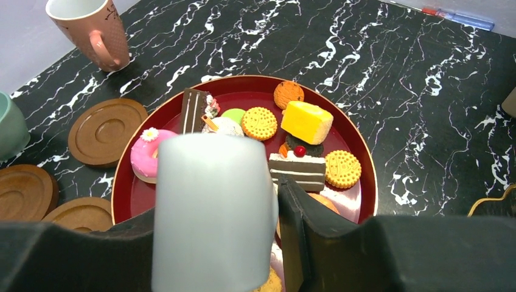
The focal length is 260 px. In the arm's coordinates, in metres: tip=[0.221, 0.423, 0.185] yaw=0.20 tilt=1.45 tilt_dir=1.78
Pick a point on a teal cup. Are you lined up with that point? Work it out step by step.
Teal cup: pixel (11, 127)
Where the gripper would land if lowered vertically: (259, 246)
Gap right in the image ≈ -0.301 m
Gap up in the image ≈ 0.134 m
Image right, in the arm's axes = (cos(yaw), sin(yaw)) = (cos(0.20), sin(0.20)) = (0.980, 0.199)
Image up, in the arm's axes = (-sin(yaw), cos(yaw)) = (-0.199, 0.980)
Move = gap right * image right + gap up * image up = -0.301 * (0.980, 0.199) + 0.134 * (-0.199, 0.980) = (-0.322, 0.071) m
New position = tip + move = (0.221, 0.423) + (-0.322, 0.071) = (-0.101, 0.494) m
Length of the move = sqrt((-0.322)^2 + 0.071^2) = 0.330 m
Lined up (within 0.02 m)? 0.330 >= 0.02, so no
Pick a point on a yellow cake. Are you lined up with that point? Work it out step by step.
Yellow cake: pixel (307, 120)
Where the gripper would land if lowered vertically: (259, 246)
Gap right in the image ≈ 0.061 m
Gap up in the image ≈ 0.128 m
Image right, in the arm's axes = (cos(yaw), sin(yaw)) = (cos(0.20), sin(0.20)) = (0.980, 0.199)
Image up, in the arm's axes = (-sin(yaw), cos(yaw)) = (-0.199, 0.980)
Move = gap right * image right + gap up * image up = 0.061 * (0.980, 0.199) + 0.128 * (-0.199, 0.980) = (0.034, 0.138) m
New position = tip + move = (0.221, 0.423) + (0.034, 0.138) = (0.255, 0.561) m
Length of the move = sqrt(0.034^2 + 0.138^2) = 0.142 m
Lined up (within 0.02 m)? 0.142 >= 0.02, so no
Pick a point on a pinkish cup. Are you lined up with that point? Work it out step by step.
Pinkish cup: pixel (92, 30)
Where the gripper would land if lowered vertically: (259, 246)
Gap right in the image ≈ -0.218 m
Gap up in the image ≈ 0.260 m
Image right, in the arm's axes = (cos(yaw), sin(yaw)) = (cos(0.20), sin(0.20)) = (0.980, 0.199)
Image up, in the arm's axes = (-sin(yaw), cos(yaw)) = (-0.199, 0.980)
Move = gap right * image right + gap up * image up = -0.218 * (0.980, 0.199) + 0.260 * (-0.199, 0.980) = (-0.265, 0.211) m
New position = tip + move = (0.221, 0.423) + (-0.265, 0.211) = (-0.044, 0.634) m
Length of the move = sqrt((-0.265)^2 + 0.211^2) = 0.339 m
Lined up (within 0.02 m)? 0.339 >= 0.02, so no
